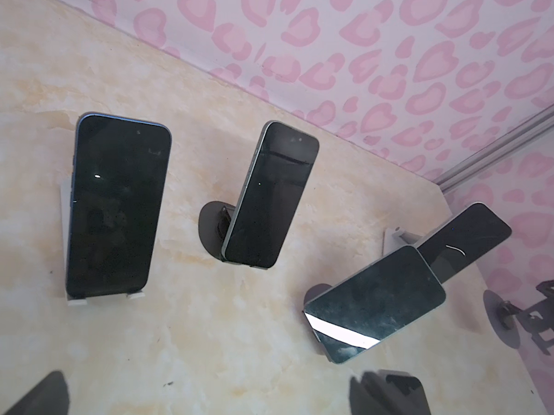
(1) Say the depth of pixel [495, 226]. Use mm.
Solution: Around 497 mm.
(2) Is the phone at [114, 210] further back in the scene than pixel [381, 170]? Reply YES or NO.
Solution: NO.
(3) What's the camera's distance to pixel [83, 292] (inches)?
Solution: Around 9.1 in.
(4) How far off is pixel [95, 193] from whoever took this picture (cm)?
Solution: Around 21.0 cm.
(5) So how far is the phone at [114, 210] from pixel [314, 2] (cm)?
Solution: Around 47.4 cm.
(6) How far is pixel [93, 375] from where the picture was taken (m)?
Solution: Around 0.227 m.
